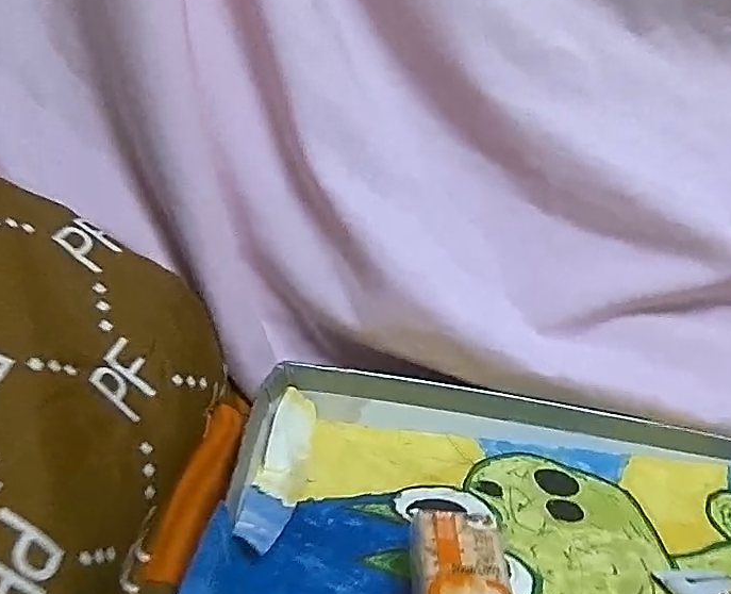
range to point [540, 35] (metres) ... 0.451
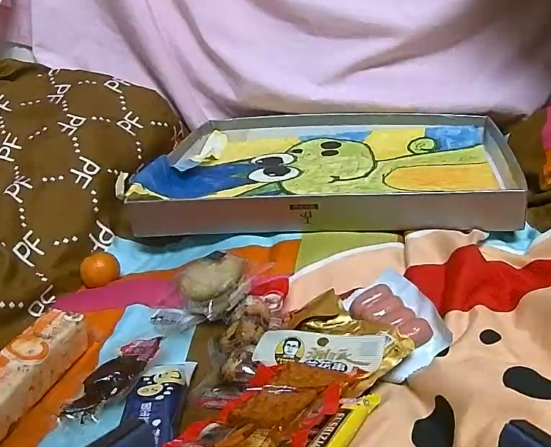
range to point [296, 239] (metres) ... 0.452
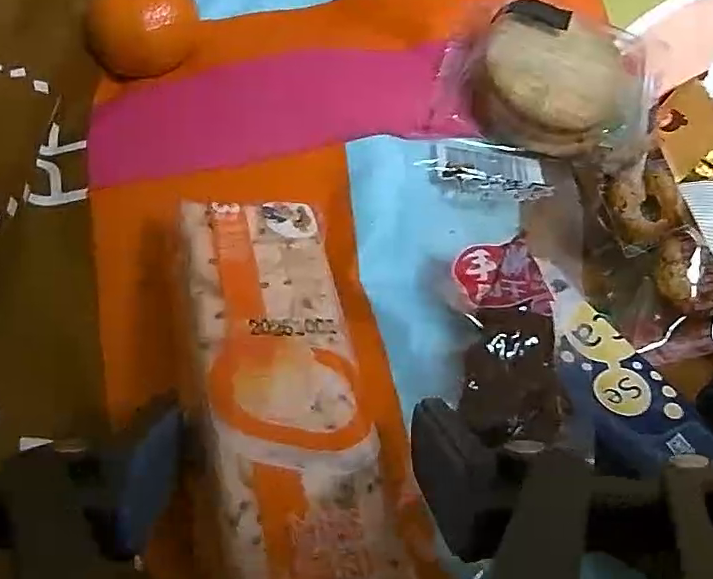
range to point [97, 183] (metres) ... 0.197
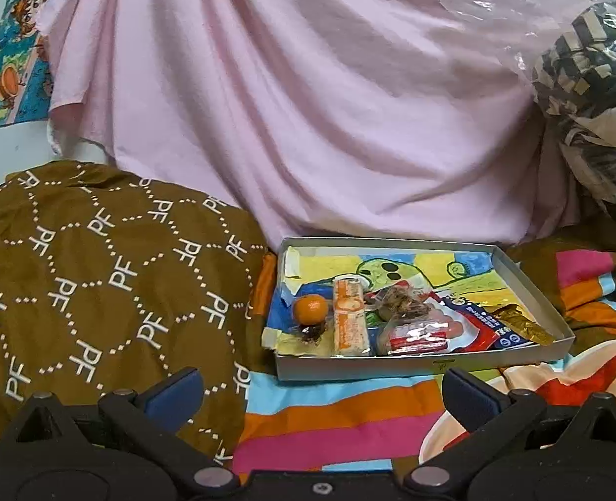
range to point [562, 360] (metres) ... 0.378
